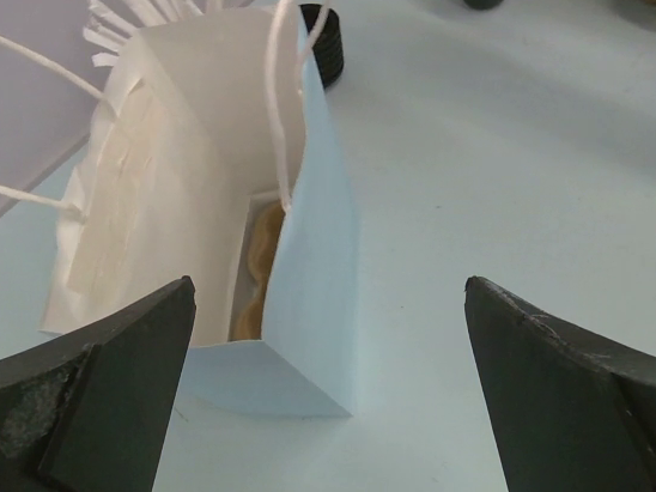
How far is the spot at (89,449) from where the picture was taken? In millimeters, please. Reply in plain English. The distance from the camera to the spot at (89,449) is 88 mm.
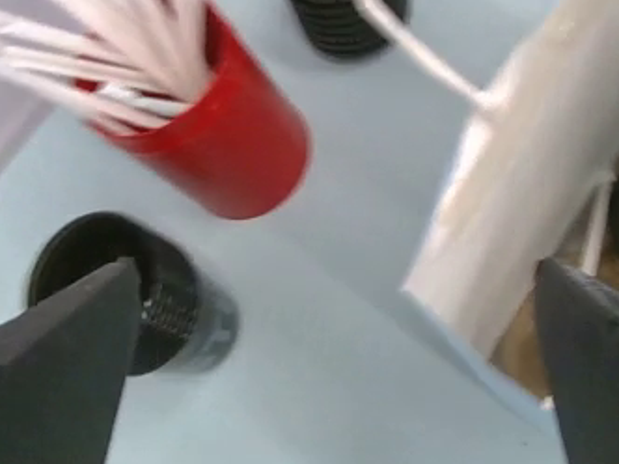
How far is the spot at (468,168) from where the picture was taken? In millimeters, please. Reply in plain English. The distance from the camera to the spot at (468,168) is 249 mm.
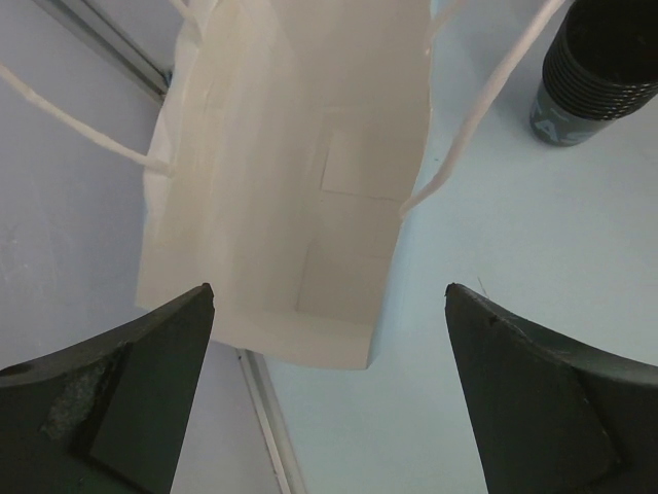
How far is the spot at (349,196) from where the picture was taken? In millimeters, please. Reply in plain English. The distance from the camera to the spot at (349,196) is 442 mm.
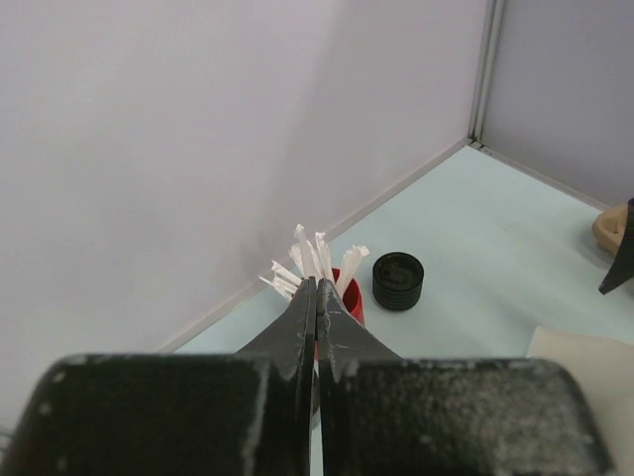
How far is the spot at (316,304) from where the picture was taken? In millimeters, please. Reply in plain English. The distance from the camera to the spot at (316,304) is 113 mm.
